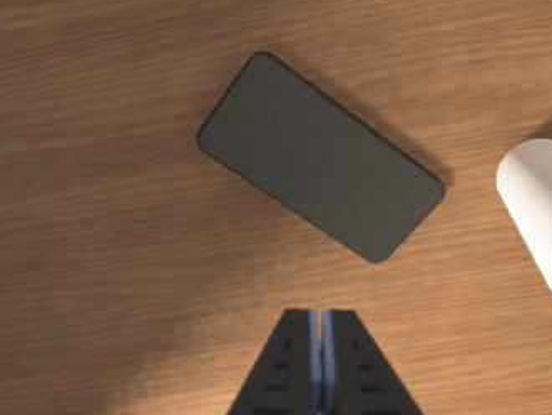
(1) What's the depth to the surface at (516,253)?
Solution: It's 40.0 cm away.
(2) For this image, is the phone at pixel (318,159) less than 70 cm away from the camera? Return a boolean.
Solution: true
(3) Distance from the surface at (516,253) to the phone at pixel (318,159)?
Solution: roughly 16.0 cm
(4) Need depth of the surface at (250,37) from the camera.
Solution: 34.0 cm, roughly.
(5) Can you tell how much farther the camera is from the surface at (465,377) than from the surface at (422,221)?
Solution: Estimated 5.9 cm.
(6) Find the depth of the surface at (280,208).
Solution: 38.9 cm or so.
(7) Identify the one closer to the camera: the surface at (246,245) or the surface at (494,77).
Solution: That's the surface at (494,77).
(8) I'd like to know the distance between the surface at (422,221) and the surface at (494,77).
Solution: Around 10.5 cm, point to point.
